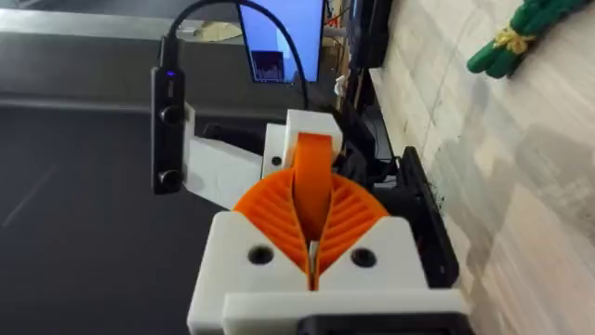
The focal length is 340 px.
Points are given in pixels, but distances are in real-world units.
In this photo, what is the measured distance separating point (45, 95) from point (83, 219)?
5.144 feet

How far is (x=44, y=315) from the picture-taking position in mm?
2256

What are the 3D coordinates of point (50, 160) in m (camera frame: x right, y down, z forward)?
(-2.295, -0.021, 3.109)

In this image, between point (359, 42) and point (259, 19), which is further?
point (259, 19)

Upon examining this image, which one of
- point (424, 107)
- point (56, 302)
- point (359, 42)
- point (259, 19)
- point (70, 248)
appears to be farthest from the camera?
point (70, 248)

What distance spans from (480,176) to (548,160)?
84 millimetres

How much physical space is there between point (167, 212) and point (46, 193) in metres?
1.067

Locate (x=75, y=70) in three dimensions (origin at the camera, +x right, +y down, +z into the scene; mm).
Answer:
(-2201, -903, 3313)

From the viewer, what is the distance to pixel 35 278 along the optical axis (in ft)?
7.929

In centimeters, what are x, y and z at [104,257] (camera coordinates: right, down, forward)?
(-147.4, 70.8, 254.5)

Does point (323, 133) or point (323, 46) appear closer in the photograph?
point (323, 133)

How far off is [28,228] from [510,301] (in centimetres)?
335.4

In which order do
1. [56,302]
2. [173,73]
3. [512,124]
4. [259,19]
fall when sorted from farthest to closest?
[56,302]
[259,19]
[173,73]
[512,124]

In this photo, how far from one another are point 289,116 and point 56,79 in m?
4.009

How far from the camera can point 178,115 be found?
0.321m

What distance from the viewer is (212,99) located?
3.542 m

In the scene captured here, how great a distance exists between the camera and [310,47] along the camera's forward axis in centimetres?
174.4

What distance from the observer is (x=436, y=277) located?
14.44 inches

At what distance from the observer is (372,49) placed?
0.664m

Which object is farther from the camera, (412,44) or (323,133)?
(412,44)

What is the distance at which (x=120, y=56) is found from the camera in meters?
3.269

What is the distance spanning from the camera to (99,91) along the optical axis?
134.72 inches

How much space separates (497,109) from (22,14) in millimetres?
4456
